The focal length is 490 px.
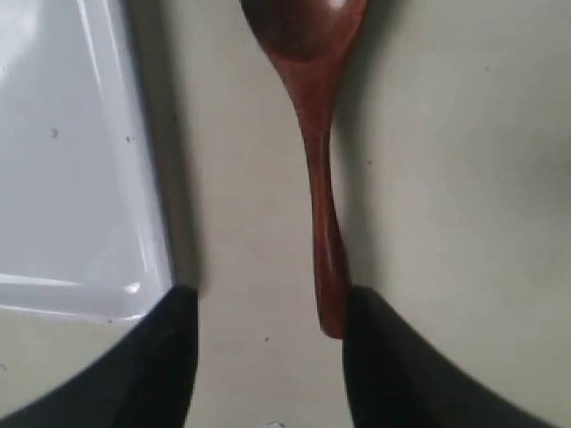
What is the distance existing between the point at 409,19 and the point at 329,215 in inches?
2.69

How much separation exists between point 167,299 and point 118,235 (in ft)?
0.404

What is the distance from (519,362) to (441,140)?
0.111 meters

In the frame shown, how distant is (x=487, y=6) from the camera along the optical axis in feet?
0.478

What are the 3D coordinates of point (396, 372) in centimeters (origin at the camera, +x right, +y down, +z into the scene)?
(1.8, 2.6, 8.2)

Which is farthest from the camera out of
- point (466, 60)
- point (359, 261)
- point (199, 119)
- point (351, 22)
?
point (359, 261)

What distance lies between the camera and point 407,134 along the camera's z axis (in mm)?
170

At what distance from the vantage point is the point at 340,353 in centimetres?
23.6

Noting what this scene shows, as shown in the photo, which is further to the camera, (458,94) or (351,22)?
(458,94)

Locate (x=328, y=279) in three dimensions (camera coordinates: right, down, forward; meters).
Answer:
(0.016, 0.025, 0.187)

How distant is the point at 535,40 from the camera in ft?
0.488

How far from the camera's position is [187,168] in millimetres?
194

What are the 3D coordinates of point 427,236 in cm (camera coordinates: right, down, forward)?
(5.4, 0.9, 19.1)

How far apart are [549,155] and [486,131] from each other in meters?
0.022

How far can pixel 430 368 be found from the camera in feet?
0.274

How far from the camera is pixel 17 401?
1.041 feet

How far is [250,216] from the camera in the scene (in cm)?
20.2

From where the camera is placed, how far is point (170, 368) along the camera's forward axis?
0.091m

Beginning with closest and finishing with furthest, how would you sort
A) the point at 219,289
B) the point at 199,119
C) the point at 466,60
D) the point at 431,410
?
the point at 431,410 → the point at 466,60 → the point at 199,119 → the point at 219,289

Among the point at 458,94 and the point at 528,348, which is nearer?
the point at 458,94

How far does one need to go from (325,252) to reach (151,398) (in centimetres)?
10.9

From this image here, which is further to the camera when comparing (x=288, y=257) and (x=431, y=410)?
(x=288, y=257)

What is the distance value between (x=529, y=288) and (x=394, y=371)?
136 mm
